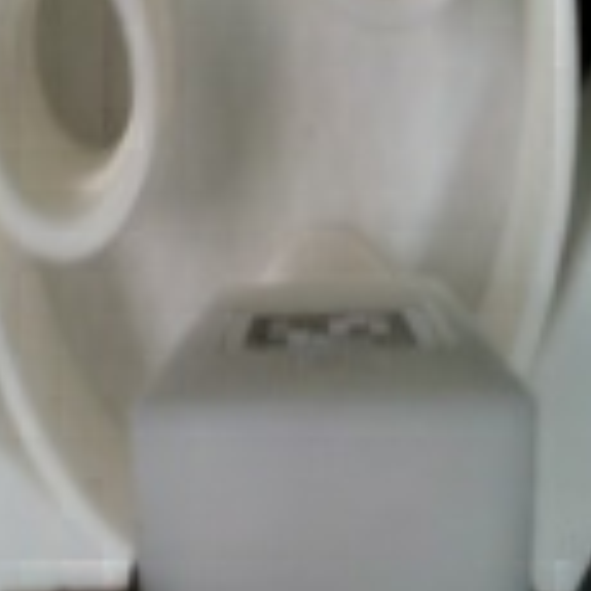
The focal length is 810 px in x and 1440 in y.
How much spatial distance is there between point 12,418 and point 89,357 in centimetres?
1.7

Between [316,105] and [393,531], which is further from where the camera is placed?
[316,105]

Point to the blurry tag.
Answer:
(336, 326)

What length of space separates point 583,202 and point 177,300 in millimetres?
75

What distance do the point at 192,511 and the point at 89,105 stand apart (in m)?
0.09

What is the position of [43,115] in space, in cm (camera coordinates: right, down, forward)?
(-4.7, -1.9, 15.0)

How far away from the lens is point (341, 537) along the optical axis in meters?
0.08

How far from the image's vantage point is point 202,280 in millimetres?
157

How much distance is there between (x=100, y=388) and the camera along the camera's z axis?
0.519 feet

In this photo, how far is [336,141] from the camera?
0.500 ft

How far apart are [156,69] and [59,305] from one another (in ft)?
0.12

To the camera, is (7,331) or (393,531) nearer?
(393,531)

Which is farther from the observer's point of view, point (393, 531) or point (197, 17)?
point (197, 17)

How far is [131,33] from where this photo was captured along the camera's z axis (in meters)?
0.13

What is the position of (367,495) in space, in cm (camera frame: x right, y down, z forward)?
(0.7, 1.0, 7.6)

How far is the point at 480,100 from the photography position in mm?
148

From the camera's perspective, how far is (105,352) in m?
0.16

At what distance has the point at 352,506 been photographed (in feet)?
0.25
